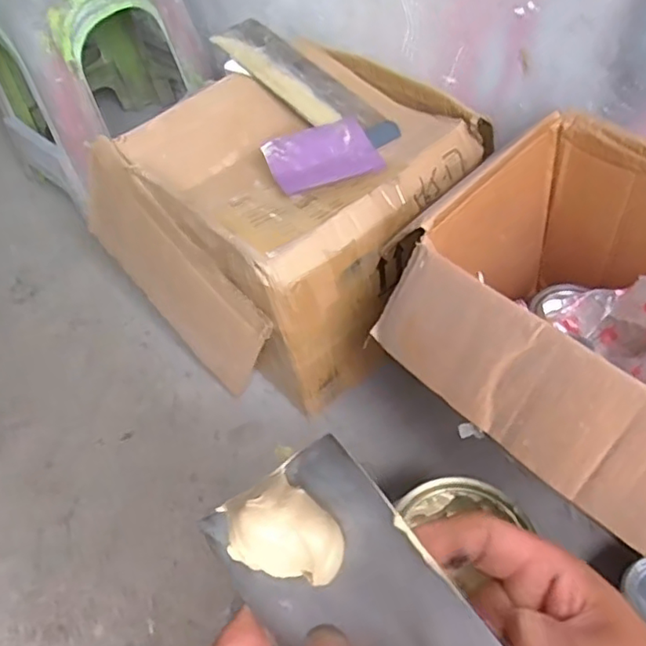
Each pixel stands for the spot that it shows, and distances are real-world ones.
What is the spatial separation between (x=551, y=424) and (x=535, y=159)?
1.226 ft

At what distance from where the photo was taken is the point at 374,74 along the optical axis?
0.926 meters

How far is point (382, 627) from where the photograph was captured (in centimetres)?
22.3

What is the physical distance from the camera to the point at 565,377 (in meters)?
0.558

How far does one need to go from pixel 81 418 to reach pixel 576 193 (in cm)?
81.1

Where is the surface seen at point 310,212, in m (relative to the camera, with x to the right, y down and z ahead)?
(-0.016, -0.138, 0.772)

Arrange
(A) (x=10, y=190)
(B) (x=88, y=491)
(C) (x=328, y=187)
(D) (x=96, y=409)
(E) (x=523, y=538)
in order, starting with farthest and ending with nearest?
1. (A) (x=10, y=190)
2. (D) (x=96, y=409)
3. (B) (x=88, y=491)
4. (C) (x=328, y=187)
5. (E) (x=523, y=538)

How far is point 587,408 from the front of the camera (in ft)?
1.794

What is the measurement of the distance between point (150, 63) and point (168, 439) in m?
0.997

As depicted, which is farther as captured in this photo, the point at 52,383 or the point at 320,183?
the point at 52,383

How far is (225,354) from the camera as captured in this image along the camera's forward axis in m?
0.908

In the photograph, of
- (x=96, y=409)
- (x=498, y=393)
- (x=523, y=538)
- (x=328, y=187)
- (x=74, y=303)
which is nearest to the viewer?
(x=523, y=538)

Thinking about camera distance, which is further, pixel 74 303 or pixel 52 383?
pixel 74 303

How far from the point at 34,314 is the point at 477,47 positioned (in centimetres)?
90.5

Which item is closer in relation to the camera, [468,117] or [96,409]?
[468,117]

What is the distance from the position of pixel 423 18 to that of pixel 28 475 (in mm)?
900

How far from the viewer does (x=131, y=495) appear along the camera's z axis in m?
0.879

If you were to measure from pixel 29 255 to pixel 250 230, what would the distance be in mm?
747

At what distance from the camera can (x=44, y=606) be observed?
791mm

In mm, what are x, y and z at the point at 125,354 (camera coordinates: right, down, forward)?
(-350, 56, 1084)

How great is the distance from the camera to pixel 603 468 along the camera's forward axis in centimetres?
54.3

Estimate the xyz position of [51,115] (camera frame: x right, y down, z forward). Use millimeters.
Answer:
(-489, -373, 1104)

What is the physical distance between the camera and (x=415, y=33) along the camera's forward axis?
93.5cm
